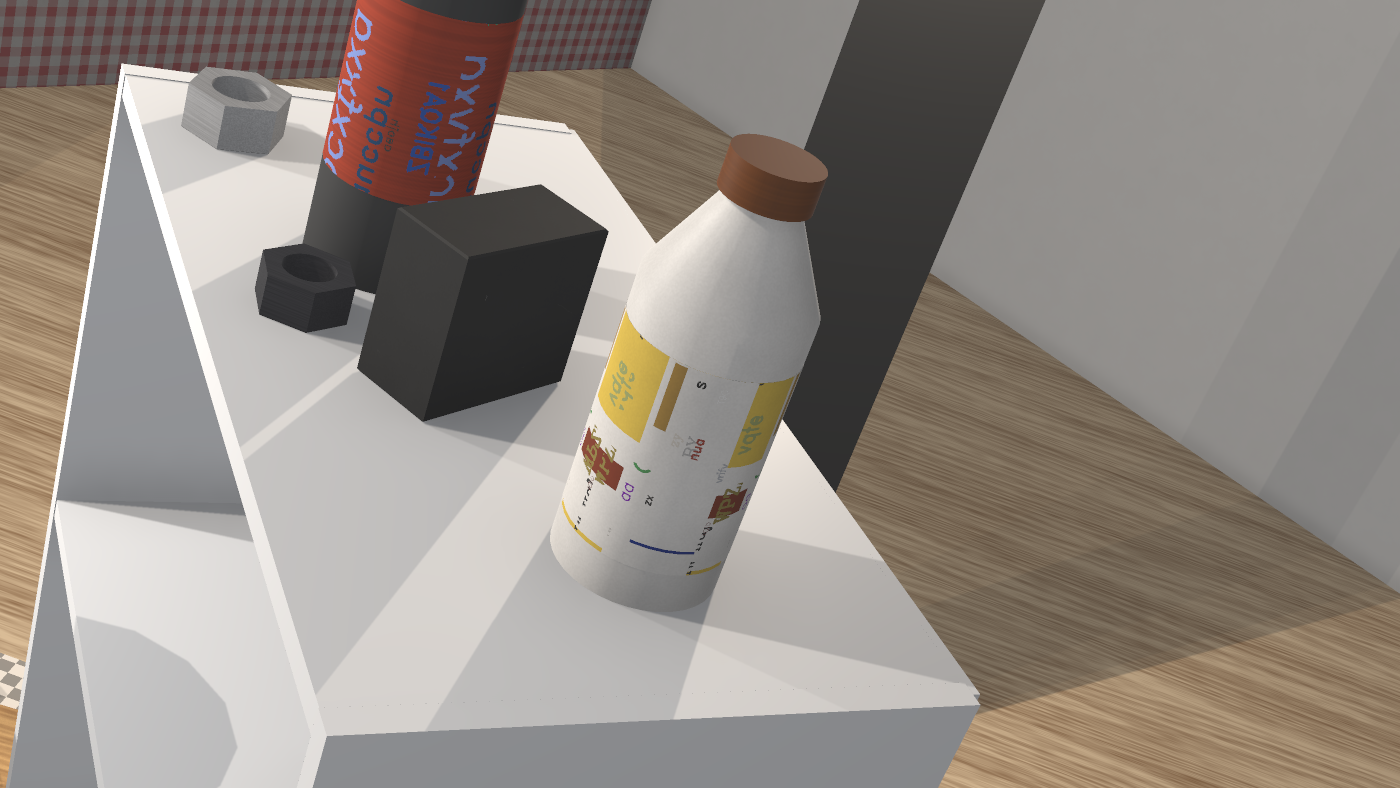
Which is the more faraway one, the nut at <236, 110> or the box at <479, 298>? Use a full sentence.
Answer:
Between the nut at <236, 110> and the box at <479, 298>, the one lying at greater depth is the nut.
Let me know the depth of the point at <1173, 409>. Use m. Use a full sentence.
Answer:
In camera coordinates, the point at <1173, 409> has a depth of 3.706 meters.
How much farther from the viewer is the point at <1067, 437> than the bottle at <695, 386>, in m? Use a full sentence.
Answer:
The front-to-back separation from the bottle at <695, 386> back to the point at <1067, 437> is 3.053 meters.
